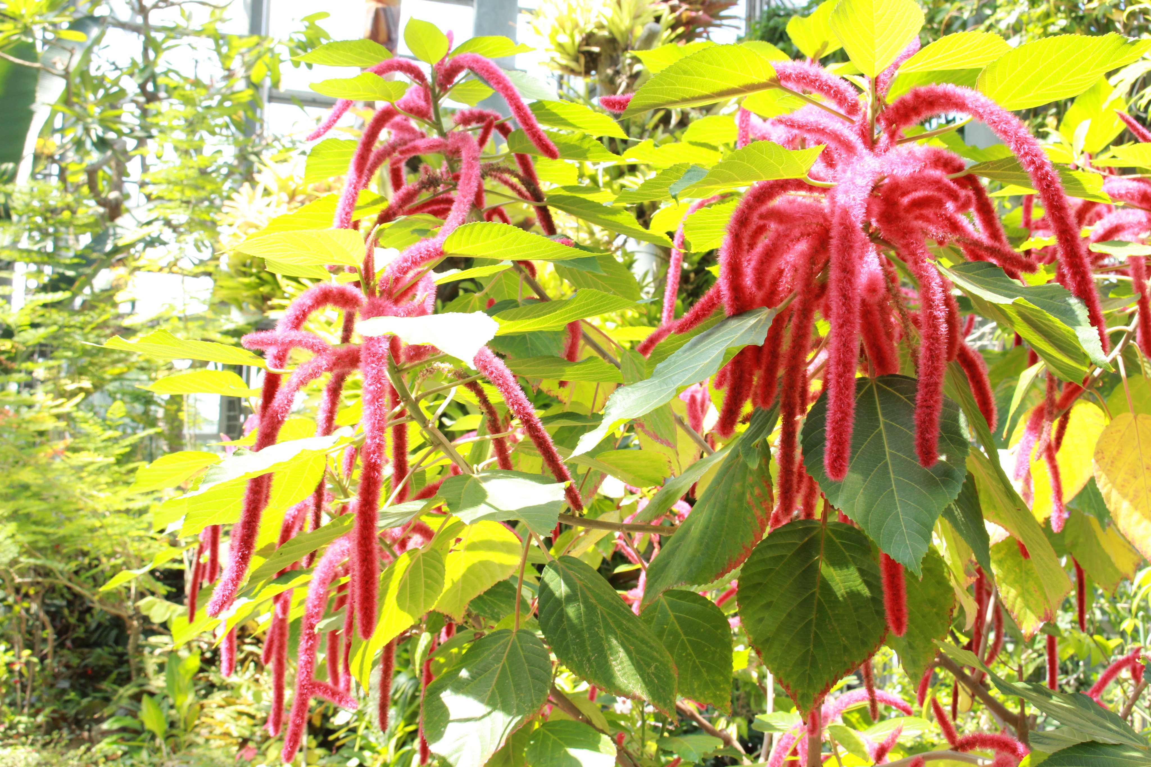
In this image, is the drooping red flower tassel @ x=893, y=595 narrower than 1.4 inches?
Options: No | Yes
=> Yes
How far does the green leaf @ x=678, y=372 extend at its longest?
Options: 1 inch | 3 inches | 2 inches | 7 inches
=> 7 inches
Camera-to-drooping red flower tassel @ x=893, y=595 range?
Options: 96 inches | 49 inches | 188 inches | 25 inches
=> 25 inches
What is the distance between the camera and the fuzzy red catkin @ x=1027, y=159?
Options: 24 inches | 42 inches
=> 24 inches
